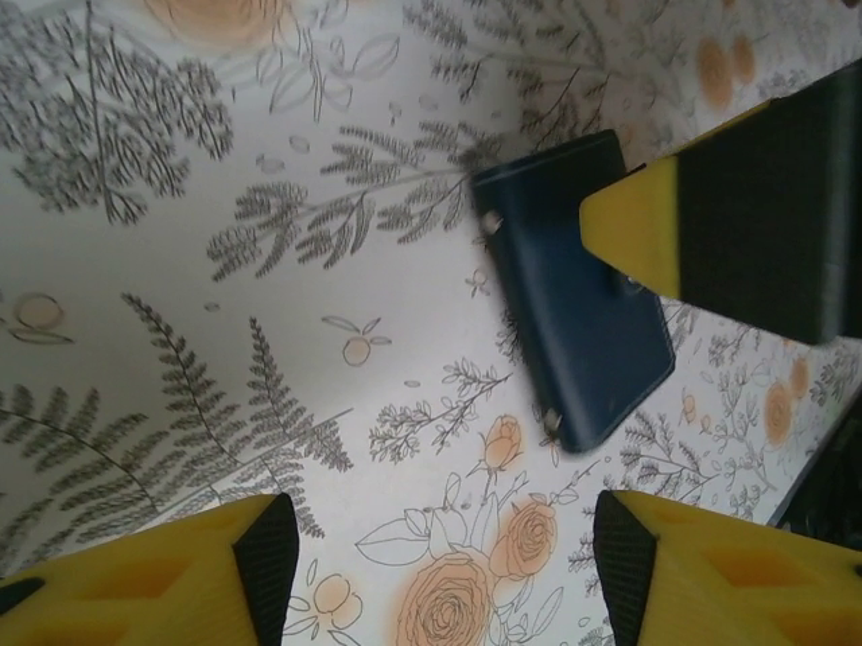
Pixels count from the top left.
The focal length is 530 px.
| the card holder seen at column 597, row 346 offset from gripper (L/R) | 5.6 cm right |
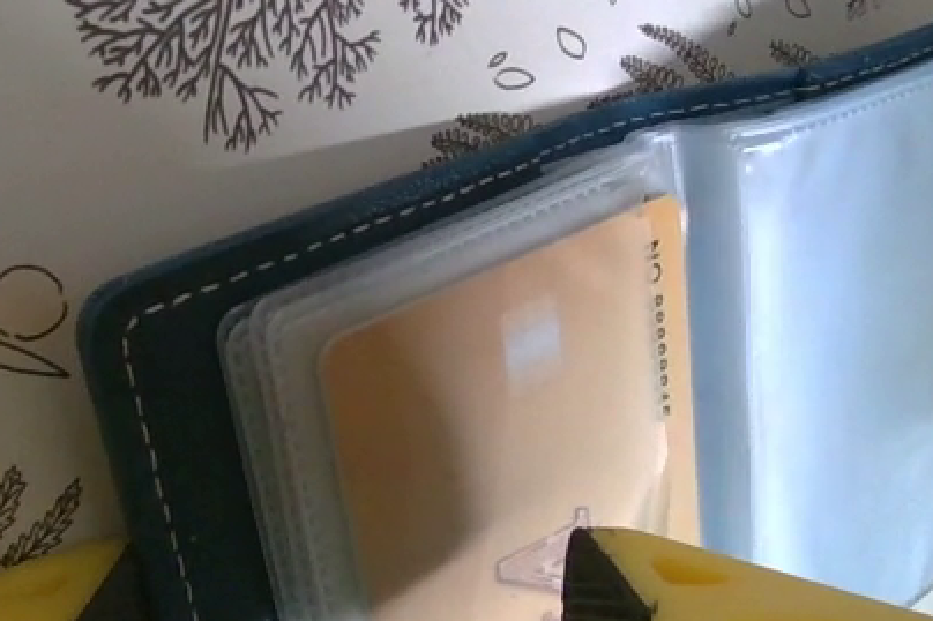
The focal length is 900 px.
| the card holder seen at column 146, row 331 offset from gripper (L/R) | 2.0 cm left |
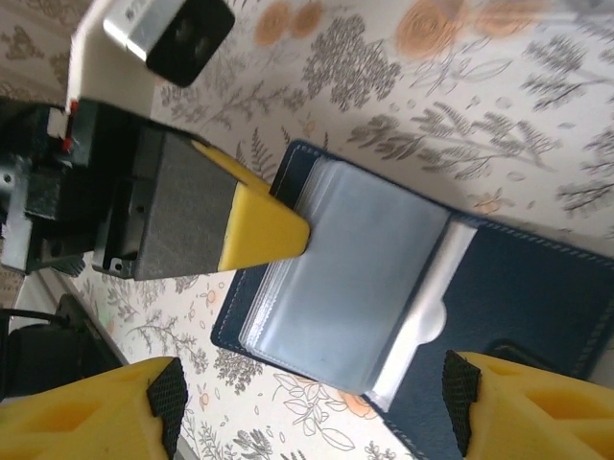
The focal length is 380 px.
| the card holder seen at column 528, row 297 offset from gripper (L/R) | 8.7 cm right |
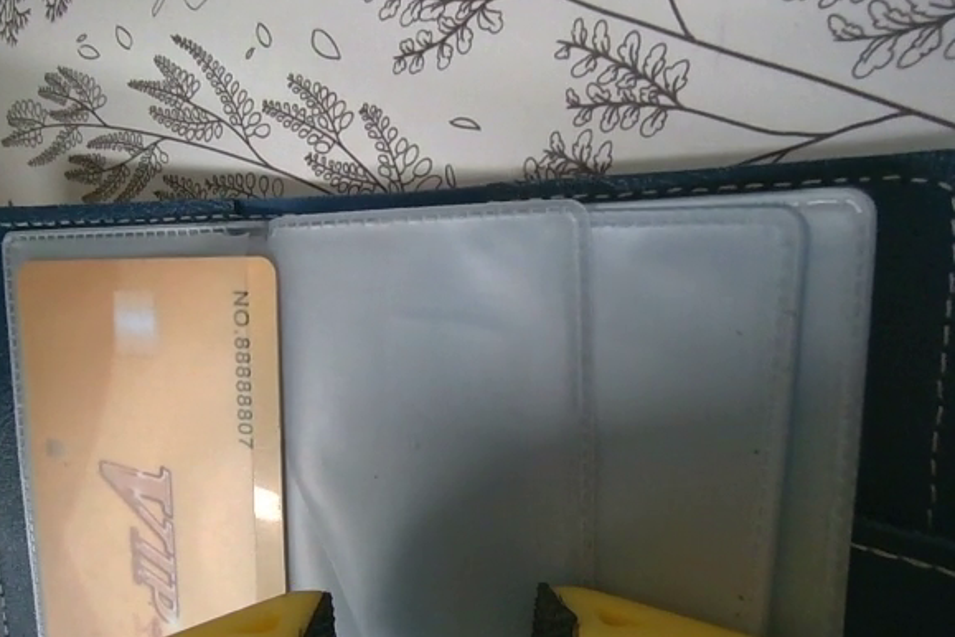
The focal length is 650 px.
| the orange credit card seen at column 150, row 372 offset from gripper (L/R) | 4.8 cm left |
